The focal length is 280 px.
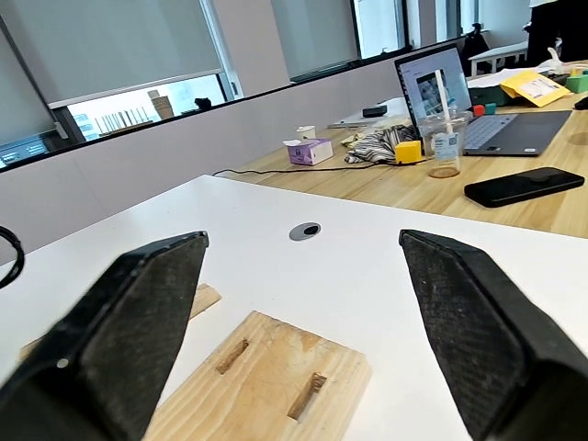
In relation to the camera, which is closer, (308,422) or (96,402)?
(96,402)

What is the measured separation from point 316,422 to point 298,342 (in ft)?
0.221

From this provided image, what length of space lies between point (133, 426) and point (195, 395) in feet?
0.646

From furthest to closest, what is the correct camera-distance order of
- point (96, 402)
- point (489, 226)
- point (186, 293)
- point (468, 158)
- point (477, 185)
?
1. point (468, 158)
2. point (477, 185)
3. point (489, 226)
4. point (186, 293)
5. point (96, 402)

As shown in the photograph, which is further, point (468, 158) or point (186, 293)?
point (468, 158)

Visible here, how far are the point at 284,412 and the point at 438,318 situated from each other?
17.1 centimetres

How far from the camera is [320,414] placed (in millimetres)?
197

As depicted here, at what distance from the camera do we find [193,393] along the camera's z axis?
230mm

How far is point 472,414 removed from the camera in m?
0.064

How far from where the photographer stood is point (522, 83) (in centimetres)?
90.3

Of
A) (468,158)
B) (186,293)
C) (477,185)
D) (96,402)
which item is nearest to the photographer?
(96,402)

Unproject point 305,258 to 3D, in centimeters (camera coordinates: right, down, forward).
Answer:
(0.8, 4.7, 43.0)

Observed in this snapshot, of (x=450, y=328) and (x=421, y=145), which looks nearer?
(x=450, y=328)

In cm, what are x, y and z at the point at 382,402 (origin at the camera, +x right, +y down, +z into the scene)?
(6.5, 13.8, 22.0)

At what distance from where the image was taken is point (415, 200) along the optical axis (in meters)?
0.527

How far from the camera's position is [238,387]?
224 millimetres

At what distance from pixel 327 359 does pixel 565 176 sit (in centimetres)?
49.5

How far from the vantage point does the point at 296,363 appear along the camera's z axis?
0.233 meters

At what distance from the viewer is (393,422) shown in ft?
0.679

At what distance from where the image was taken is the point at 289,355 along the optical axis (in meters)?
0.241

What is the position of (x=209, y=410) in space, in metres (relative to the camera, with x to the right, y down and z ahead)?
(-0.069, 0.139, 0.213)

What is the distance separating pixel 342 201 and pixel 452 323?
1.676 ft

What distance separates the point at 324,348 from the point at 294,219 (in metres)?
0.342
